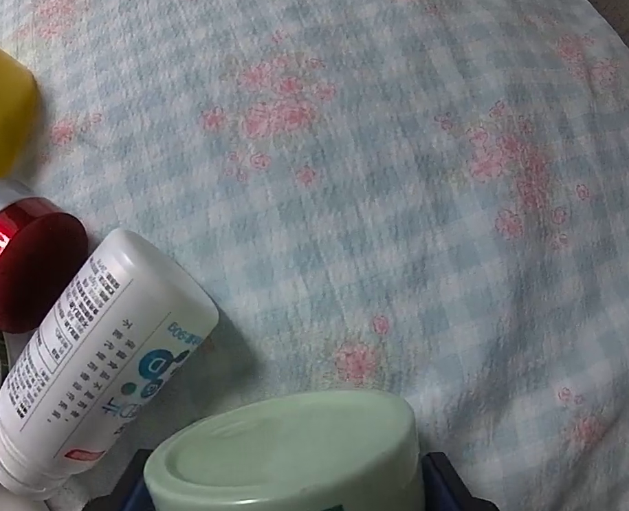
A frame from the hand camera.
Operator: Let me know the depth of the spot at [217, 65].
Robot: Somewhere near 16 cm.
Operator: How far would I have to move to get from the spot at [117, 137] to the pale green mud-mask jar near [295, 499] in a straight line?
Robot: It comes to 16 cm.
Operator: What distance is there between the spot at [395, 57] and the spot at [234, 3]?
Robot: 8 cm
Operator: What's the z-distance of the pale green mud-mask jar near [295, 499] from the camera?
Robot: It's about 7 cm away.
